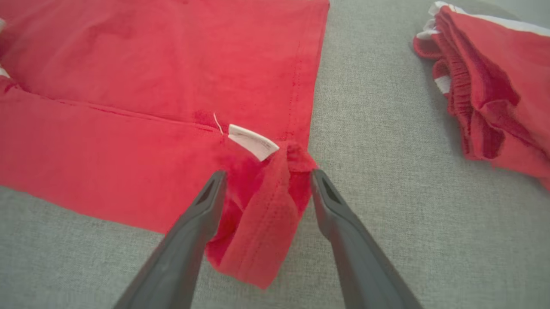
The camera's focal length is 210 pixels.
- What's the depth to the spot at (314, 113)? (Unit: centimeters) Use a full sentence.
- The range from the camera to the spot at (314, 113) is 16.9 cm.
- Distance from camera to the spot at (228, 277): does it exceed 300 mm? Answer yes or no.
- No.
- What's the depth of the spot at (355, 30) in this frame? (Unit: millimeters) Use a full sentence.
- Relative to the camera, the spot at (355, 30) sits at a depth of 211 mm.
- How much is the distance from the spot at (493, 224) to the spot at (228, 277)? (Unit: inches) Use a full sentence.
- The actual distance between the spot at (493, 224) and the spot at (228, 277) is close to 7.2 in.
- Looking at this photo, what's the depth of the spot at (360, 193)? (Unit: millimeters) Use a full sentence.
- The spot at (360, 193) has a depth from the camera of 146 mm.
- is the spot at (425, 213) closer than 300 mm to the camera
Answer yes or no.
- Yes.
